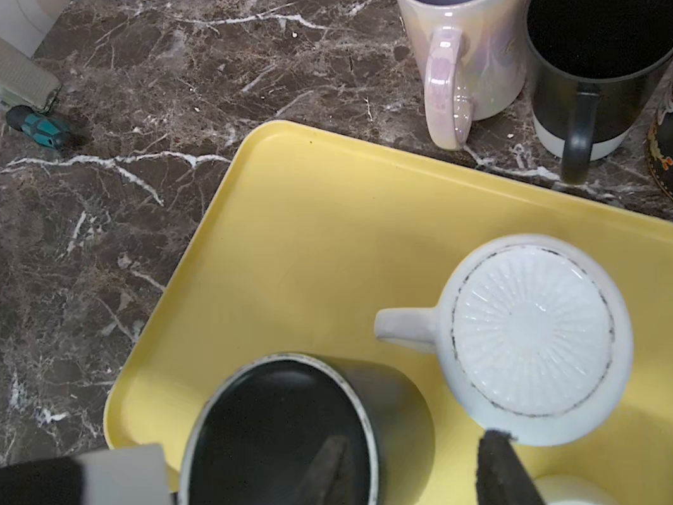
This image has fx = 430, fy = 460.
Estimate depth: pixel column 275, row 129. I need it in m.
0.391 m.
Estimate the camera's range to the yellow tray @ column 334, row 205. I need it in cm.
35.2 cm.
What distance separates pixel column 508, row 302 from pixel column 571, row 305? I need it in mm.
28 mm.
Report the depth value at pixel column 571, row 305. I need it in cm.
18.3 cm.
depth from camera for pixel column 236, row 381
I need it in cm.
18.0 cm.
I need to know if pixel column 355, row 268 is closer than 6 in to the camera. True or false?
False.
